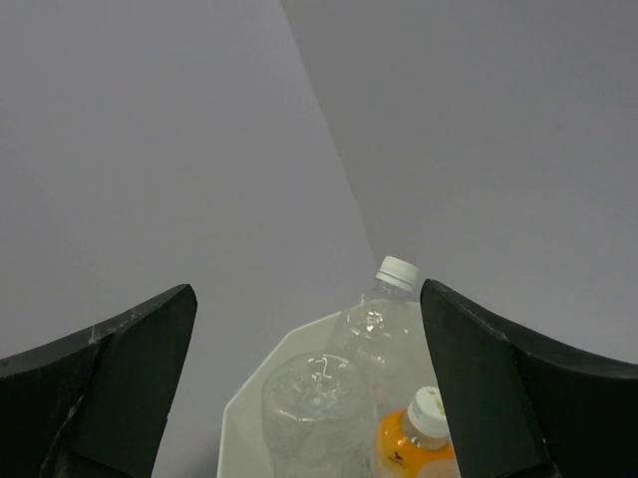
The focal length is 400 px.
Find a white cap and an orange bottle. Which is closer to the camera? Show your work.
White cap: at (397, 273), depth ≈ 32.2 cm
Orange bottle: at (413, 437), depth ≈ 27.3 cm
Comparison: 27.3 < 32.2
Closer to the camera: orange bottle
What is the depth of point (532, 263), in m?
0.469
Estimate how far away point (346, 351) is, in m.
0.359
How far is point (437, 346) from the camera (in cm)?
13.0
